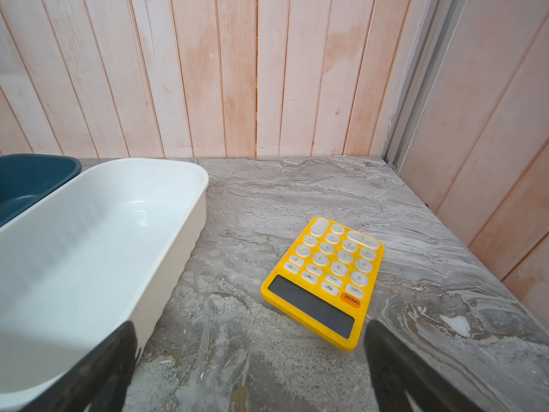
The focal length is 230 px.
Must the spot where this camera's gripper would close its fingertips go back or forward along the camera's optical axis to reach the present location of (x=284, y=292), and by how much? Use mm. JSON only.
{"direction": "forward", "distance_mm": 120}

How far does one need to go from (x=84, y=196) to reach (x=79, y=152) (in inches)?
11.71

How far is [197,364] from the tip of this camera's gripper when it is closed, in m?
0.12

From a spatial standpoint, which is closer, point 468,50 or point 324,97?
point 468,50

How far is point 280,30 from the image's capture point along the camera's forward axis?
387 millimetres

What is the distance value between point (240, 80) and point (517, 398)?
18.84 inches

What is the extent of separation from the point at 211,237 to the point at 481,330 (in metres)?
0.27

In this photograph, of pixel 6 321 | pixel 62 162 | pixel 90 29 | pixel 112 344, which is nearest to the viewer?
pixel 112 344

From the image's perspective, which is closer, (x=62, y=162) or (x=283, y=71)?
(x=62, y=162)

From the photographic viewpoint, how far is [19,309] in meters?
0.19

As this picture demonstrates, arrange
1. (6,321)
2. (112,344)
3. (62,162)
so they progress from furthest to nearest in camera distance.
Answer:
1. (62,162)
2. (6,321)
3. (112,344)

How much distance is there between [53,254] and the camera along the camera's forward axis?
221 millimetres

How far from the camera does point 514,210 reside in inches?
12.27

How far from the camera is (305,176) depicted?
15.97 inches

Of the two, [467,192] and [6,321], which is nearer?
[6,321]

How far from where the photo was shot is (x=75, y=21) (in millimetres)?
345

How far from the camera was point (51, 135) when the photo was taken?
43.2 cm

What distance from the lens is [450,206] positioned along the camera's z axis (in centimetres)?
39.8

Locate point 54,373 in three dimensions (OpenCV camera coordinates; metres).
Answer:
(-0.165, 0.118, 0.157)

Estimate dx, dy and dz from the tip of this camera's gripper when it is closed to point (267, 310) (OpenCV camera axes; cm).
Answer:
(0.3, 4.2, 12.2)

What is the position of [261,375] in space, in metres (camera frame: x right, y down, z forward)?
(-0.011, 0.121, 0.178)

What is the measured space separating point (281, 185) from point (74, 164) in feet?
0.96

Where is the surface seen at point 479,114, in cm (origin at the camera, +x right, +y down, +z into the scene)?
(27.9, -11.9, 35.0)

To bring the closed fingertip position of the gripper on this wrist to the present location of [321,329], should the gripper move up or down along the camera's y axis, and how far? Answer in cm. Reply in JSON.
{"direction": "down", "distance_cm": 4.4}

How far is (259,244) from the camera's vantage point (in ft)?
0.91

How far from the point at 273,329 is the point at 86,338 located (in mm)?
157

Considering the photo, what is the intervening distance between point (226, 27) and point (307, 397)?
46.9cm
